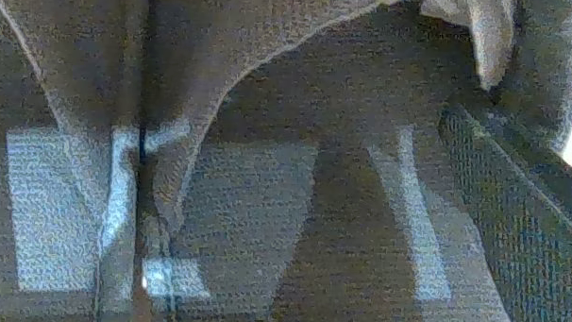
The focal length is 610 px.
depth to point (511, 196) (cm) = 11
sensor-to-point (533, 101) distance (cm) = 13
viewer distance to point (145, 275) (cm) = 13
